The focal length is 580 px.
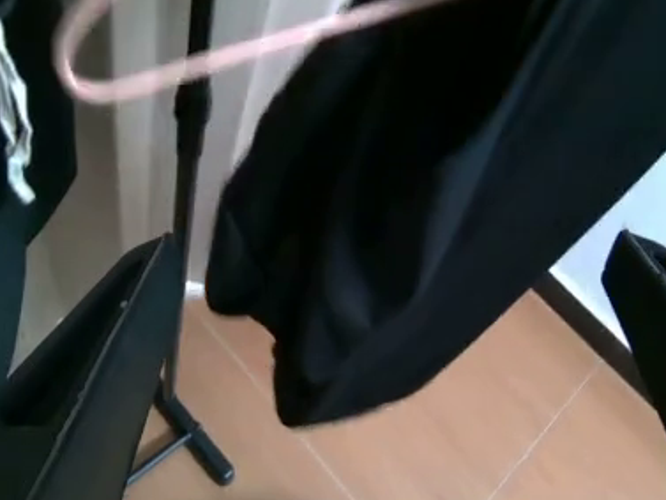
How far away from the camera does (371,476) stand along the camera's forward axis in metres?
1.234

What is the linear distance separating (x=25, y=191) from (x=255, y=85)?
53.8 cm

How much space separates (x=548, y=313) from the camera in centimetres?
161.8

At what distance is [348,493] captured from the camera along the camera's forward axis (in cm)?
120.2

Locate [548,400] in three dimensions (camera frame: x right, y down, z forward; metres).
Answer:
(0.559, 0.389, 1.446)

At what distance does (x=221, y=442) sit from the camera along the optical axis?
120.3 cm

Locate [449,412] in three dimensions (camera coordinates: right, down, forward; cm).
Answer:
(28.5, 39.5, 136.8)

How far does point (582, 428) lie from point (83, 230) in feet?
4.056

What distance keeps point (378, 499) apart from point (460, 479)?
20.0 cm

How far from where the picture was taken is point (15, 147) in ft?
1.304

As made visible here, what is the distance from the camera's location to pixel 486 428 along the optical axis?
53.61 inches

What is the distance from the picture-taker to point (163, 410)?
1195 millimetres

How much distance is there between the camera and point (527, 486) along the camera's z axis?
1287 mm

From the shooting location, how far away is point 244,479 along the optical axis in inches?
46.00

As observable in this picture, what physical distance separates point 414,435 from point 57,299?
31.88 inches

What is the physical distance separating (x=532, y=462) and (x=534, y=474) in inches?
1.16

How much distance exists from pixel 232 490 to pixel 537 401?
791 millimetres

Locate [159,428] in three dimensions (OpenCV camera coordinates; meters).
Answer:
(-0.355, 0.368, 1.180)
